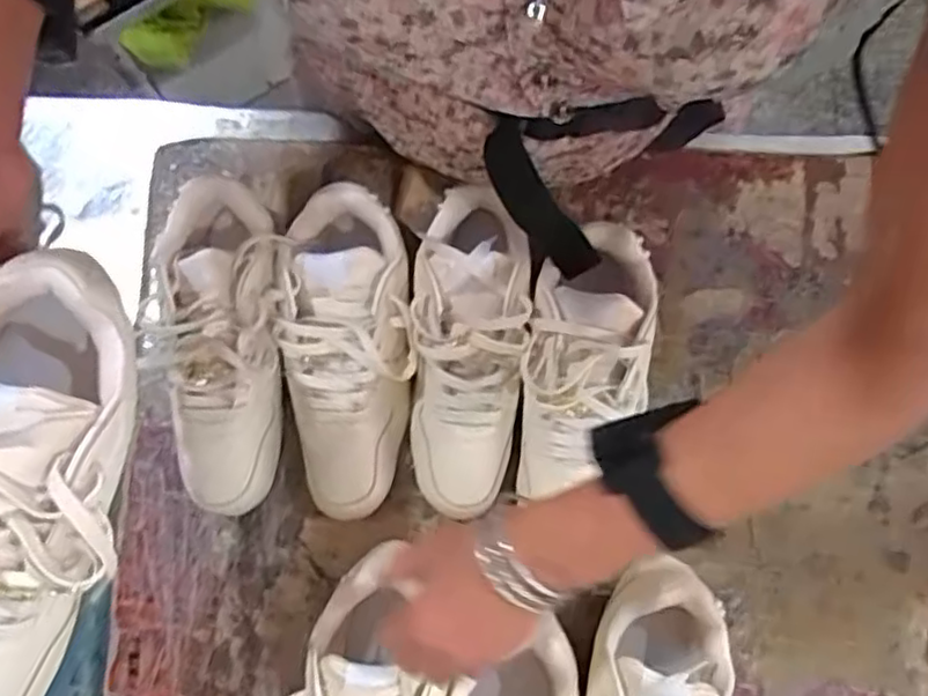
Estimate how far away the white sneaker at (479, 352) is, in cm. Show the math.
Edge pixels: (471, 184), (471, 518)
True size across the view ≈ 25.8 cm
Size in pixels = 518 − 184 = 334 px
Focal length ≈ 760 px
Distance = focal length × true size ÷ size in pixels = 760 × 25.8 ÷ 334 = 58.7 cm
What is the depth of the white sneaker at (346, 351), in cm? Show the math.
Edge pixels: (333, 183), (359, 519)
True size across the view ≈ 26.8 cm
Size in pixels = √((359 − 333)² + (519 − 183)²) = 337 px
Distance = focal length × true size ÷ size in pixels = 760 × 26.8 ÷ 337 = 60.4 cm
